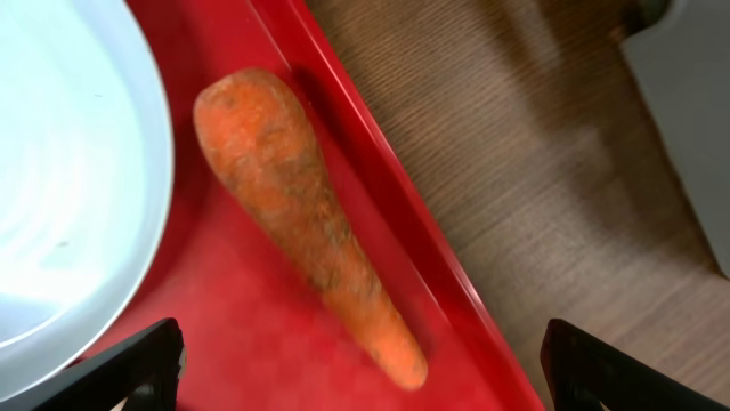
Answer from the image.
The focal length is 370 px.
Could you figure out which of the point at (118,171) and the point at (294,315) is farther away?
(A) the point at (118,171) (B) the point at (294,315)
(B)
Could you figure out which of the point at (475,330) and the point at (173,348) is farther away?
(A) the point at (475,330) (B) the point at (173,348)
(A)
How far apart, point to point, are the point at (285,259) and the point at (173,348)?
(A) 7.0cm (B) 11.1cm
(A)
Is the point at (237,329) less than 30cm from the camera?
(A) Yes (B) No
(A)
